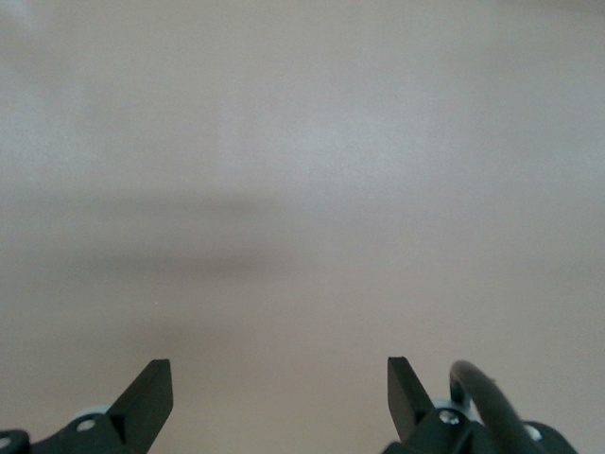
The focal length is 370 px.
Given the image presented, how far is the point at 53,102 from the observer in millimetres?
566

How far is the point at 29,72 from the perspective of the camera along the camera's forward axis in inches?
21.95

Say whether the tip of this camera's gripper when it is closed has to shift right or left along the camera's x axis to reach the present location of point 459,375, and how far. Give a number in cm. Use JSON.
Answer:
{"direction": "right", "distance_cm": 6.2}

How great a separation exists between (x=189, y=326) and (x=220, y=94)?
393mm

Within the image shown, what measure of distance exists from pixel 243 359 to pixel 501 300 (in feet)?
1.558

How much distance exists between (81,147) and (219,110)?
0.749ft

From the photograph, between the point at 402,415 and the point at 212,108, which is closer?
the point at 402,415

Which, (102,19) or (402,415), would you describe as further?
(102,19)

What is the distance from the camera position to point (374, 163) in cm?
60.5

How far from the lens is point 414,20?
0.572 meters

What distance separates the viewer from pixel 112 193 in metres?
0.592

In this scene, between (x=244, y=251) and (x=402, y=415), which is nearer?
(x=402, y=415)

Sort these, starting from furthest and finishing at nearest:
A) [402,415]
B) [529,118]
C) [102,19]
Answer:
[529,118] > [102,19] > [402,415]

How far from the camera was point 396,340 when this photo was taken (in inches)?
25.88

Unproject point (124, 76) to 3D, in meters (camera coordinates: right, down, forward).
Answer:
(-0.281, -0.237, 0.565)

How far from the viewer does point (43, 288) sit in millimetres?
610

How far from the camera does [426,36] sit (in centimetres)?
57.7

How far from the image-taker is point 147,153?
1.919ft

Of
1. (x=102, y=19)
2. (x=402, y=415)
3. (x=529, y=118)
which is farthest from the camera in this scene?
(x=529, y=118)

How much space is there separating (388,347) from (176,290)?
38.9 cm

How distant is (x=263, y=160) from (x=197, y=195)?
0.403 feet

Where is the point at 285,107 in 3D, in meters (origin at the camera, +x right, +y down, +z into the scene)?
(-0.030, -0.193, 0.583)

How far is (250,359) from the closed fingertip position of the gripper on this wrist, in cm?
52.2

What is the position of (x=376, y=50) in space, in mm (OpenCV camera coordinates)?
(114, -282, 576)

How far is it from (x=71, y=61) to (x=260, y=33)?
0.294m

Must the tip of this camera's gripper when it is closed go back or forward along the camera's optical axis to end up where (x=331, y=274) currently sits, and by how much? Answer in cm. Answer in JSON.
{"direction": "forward", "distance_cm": 46.9}

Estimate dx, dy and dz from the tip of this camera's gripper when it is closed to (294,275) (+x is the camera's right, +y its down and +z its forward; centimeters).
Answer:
(-0.7, 2.1, 46.5)
